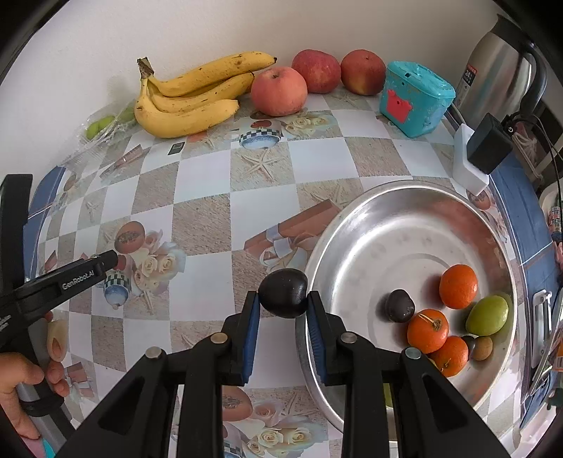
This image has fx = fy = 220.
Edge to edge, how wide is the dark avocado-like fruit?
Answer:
2.6 centimeters
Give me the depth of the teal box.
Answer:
17.6 centimeters
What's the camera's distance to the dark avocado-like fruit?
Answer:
11.0 centimeters
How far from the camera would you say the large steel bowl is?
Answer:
18.1 centimeters
